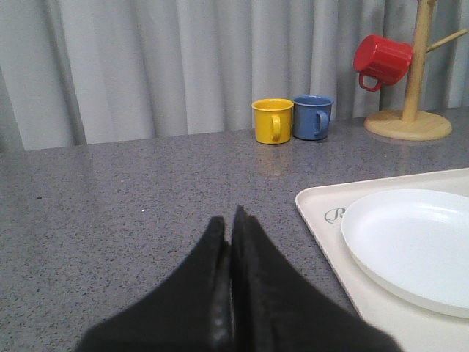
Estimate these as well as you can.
**Question:** Moving the wooden mug tree which way, left or right, would make it less off-centre in the picture?
**Answer:** left

**Question:** Would a block dropped immediately to the image-right of the wooden mug tree crowd the space between the wooden mug tree and the yellow mug?
**Answer:** no

